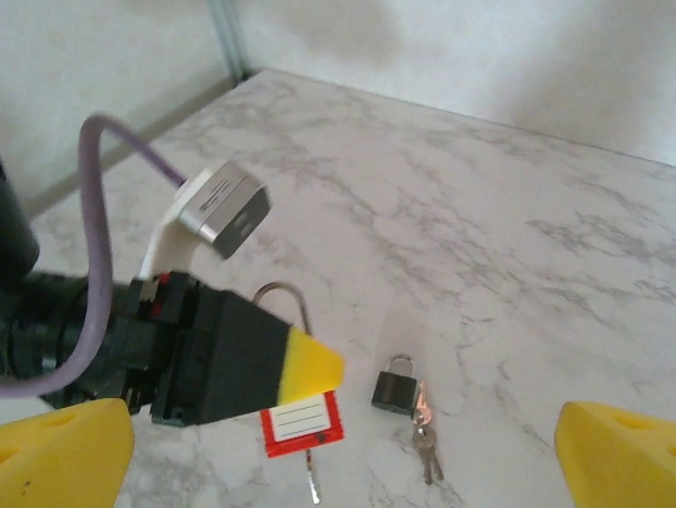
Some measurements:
Q1. Which of pixel x=254, y=356 or pixel x=480, y=456 is the shorter distance from the camera?
A1. pixel x=254, y=356

Q2. Let me know whether the key at x=312, y=485 is farther from the camera than 100 mm.
A2. yes

Q3. If I'm looking through this camera, how far away is pixel x=71, y=202 (millimeters)?
A3. ~587 mm

Q4. Distance to pixel x=585, y=58 exceeds distance to pixel x=674, y=306 by how much (millimeters)?
A4. ~105 mm

Q5. Give me the range from the camera to pixel x=447, y=295. (Unit: millimeters)
A5. ~412 mm

Q6. depth of pixel x=286, y=467
(Unit: millimeters)
A6. ~322 mm

Q7. Please determine how far apart pixel x=585, y=58 and the key at x=312, y=485 are. (Unit: millimeters)
A7. ~520 mm

Q8. What distance separates pixel x=447, y=295 from pixel x=674, y=306 (millimeters)?
A8. ~198 mm

